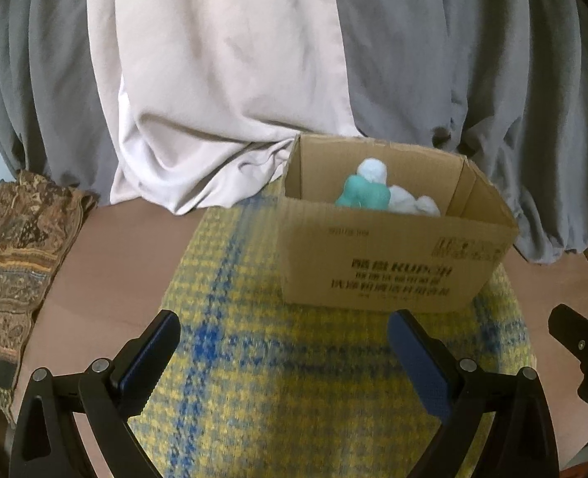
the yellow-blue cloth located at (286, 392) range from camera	22.2 centimetres
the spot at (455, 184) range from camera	30.0 centimetres
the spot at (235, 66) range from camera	33.6 centimetres
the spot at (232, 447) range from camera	17.8 centimetres
